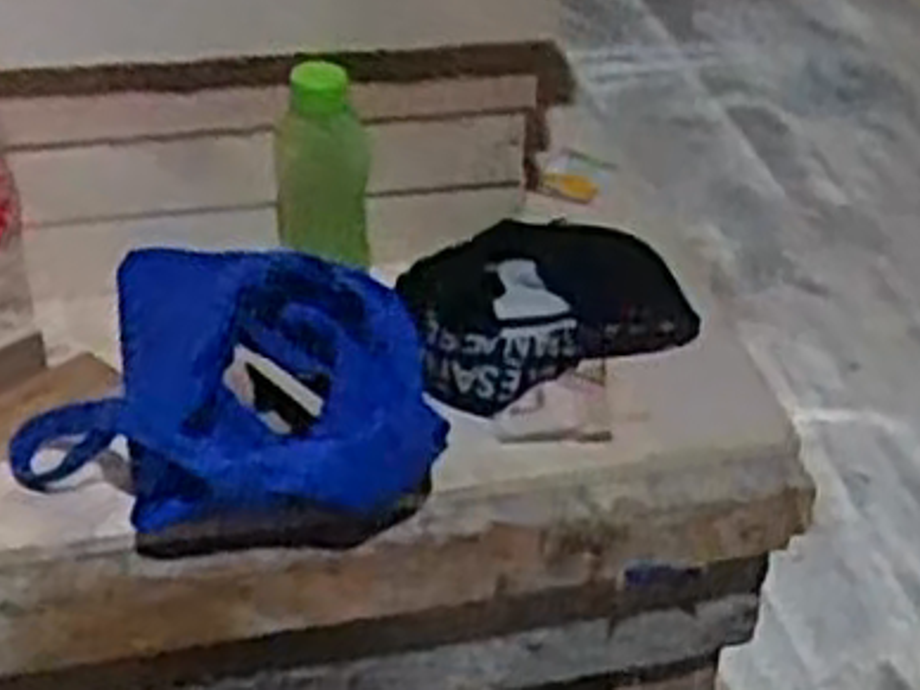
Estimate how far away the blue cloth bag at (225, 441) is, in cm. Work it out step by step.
Edge pixels: (8, 444), (446, 444)
Real size ≈ 29.9 cm
Size in the image = 446 - 8 = 438 px
Focal length ≈ 1550 px
Depth = focal length × real size / size in the image = 1550 × 29.9 / 438 = 105.8 cm
